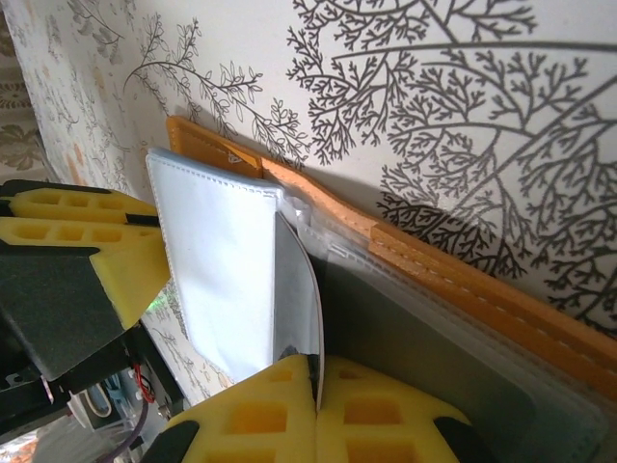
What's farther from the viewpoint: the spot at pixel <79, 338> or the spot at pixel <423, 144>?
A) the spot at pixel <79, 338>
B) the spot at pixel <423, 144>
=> A
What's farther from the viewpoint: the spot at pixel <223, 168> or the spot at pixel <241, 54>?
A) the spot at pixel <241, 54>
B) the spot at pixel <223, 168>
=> B
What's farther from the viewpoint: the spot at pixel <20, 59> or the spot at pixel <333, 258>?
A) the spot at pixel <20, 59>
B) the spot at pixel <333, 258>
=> A
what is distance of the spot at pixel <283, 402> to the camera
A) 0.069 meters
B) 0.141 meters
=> A
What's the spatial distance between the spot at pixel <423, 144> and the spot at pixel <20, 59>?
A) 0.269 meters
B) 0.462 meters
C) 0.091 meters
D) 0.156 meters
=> B
